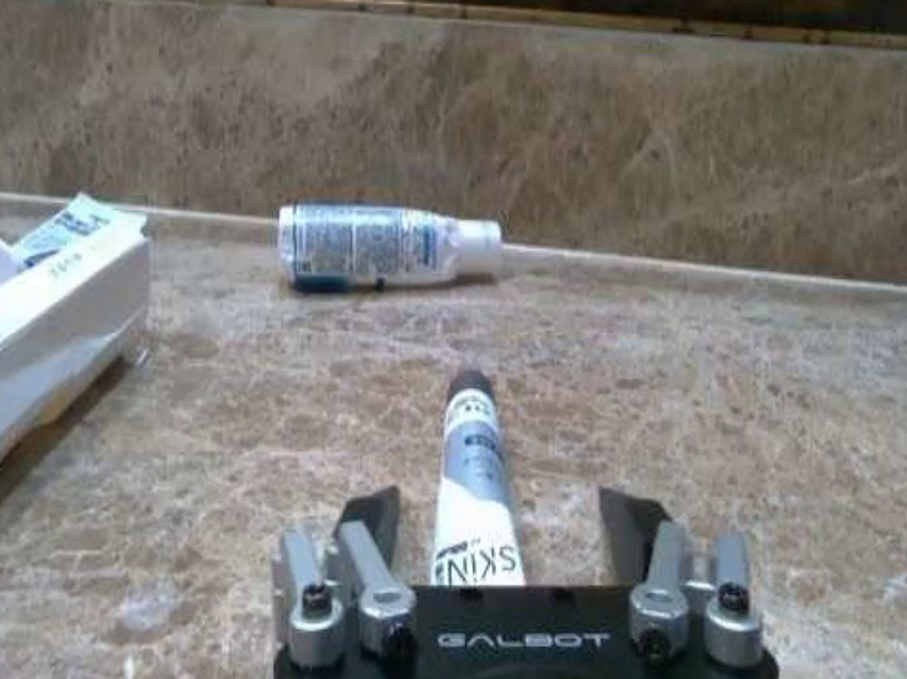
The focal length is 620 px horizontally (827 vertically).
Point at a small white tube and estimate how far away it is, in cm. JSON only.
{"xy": [335, 249], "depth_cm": 38.6}
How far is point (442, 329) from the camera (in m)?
0.36
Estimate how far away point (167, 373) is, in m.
0.30
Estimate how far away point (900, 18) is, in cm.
40.6
